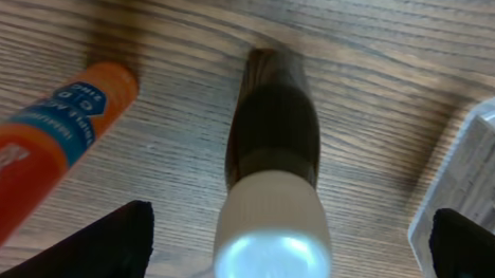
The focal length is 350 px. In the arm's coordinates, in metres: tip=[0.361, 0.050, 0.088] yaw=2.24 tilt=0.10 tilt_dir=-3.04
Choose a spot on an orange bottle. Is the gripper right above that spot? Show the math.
Orange bottle: at (11, 165)
Spot straight below the gripper: (287, 220)
Gap right in the picture ≈ -0.080 m
Gap up in the picture ≈ 0.011 m
Picture right, in the arm's axes = (cos(yaw), sin(yaw)) = (cos(2.24), sin(2.24)) = (-0.620, 0.784)
Picture up, in the arm's axes = (-sin(yaw), cos(yaw)) = (-0.784, -0.620)
Move = gap right * picture right + gap up * picture up = -0.080 * (-0.620, 0.784) + 0.011 * (-0.784, -0.620) = (0.041, -0.070) m
New position = tip + move = (0.361, 0.050) + (0.041, -0.070) = (0.402, -0.020) m
Distance to move = sqrt(0.041^2 + (-0.070)^2) = 0.081 m
Lined up (within 0.02 m)? 0.081 >= 0.02, so no
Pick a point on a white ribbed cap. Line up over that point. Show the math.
White ribbed cap: at (272, 240)
Spot straight below the gripper: (287, 220)
Gap right in the picture ≈ -0.005 m
Gap up in the picture ≈ 0.009 m (measured parallel to the ground, though from here the point appears below the landing spot)
Picture right, in the arm's axes = (cos(yaw), sin(yaw)) = (cos(2.24), sin(2.24)) = (-0.620, 0.784)
Picture up, in the arm's axes = (-sin(yaw), cos(yaw)) = (-0.784, -0.620)
Move = gap right * picture right + gap up * picture up = -0.005 * (-0.620, 0.784) + 0.009 * (-0.784, -0.620) = (-0.004, -0.009) m
New position = tip + move = (0.361, 0.050) + (-0.004, -0.009) = (0.357, 0.041) m
Distance to move = sqrt((-0.004)^2 + (-0.009)^2) = 0.010 m
Already lined up (within 0.02 m)? 0.010 < 0.02, so yes
